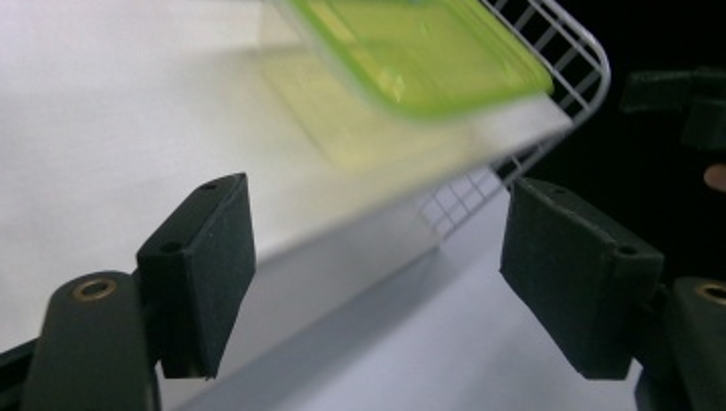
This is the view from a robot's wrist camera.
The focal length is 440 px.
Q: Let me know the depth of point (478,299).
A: ~492 mm
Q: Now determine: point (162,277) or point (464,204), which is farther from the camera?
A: point (464,204)
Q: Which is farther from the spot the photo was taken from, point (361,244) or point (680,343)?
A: point (361,244)
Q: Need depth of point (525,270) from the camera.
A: ~104 mm
